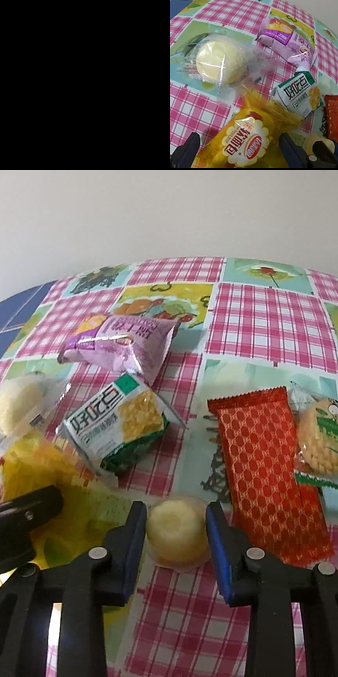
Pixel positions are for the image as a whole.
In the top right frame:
Along the camera's viewing axis, the yellow bread packet at (246,148) is 4 inches out.
The distance from the camera to the spot at pixel (263,138) is 4 inches.
Seen from the camera, of the spot at pixel (213,22) and the spot at pixel (280,102) the further one is the spot at pixel (213,22).
The spot at pixel (206,163) appears at a camera distance of 4 inches.
